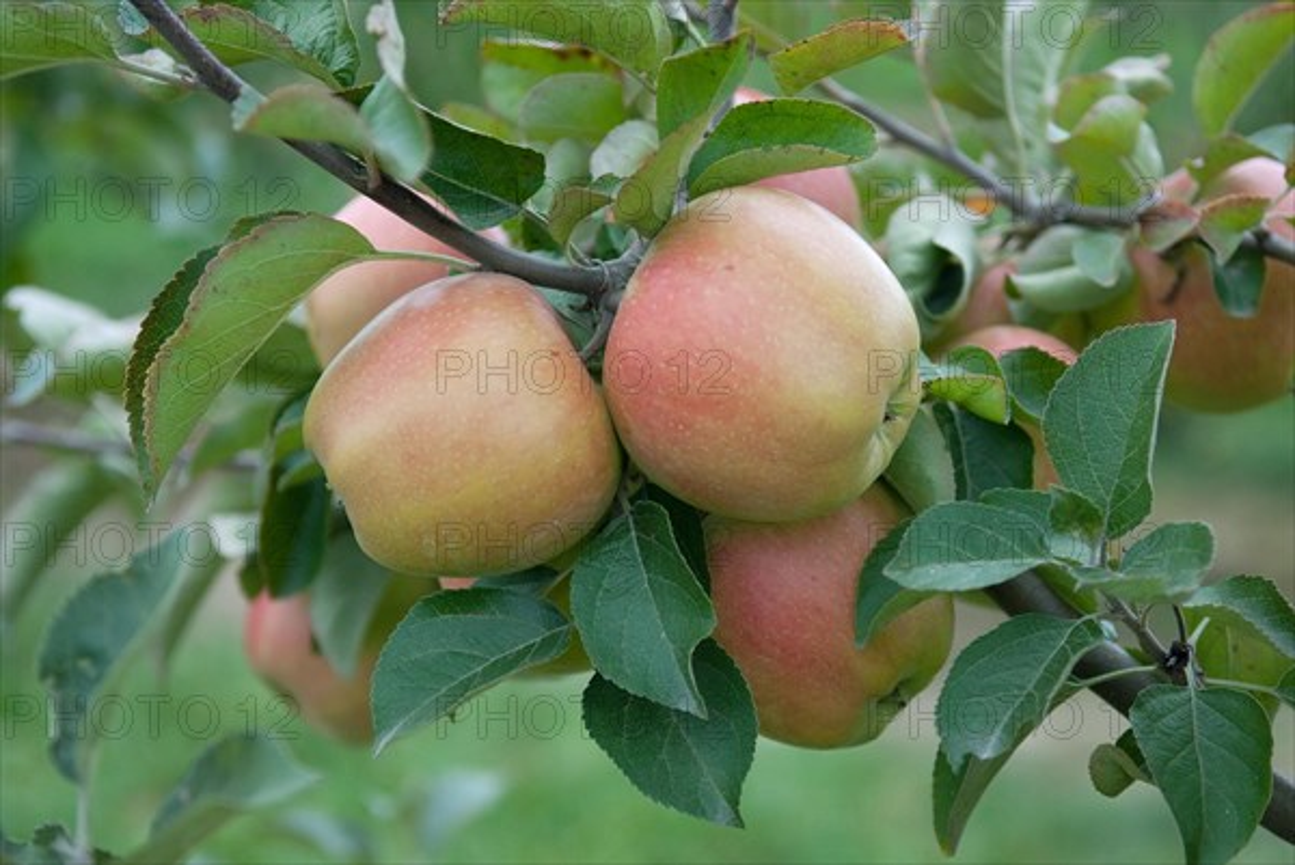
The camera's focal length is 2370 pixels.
- the ripe apple at <762, 359> est. width: 7.5 centimeters
- width of the tree branch at <1125, 684>: 1.2 centimeters
- direct distance the ripe apple at <762, 359>–the tree branch at <1125, 684>: 12.6 centimeters
- depth reading for the tree branch at <1125, 684>: 57.1 centimeters
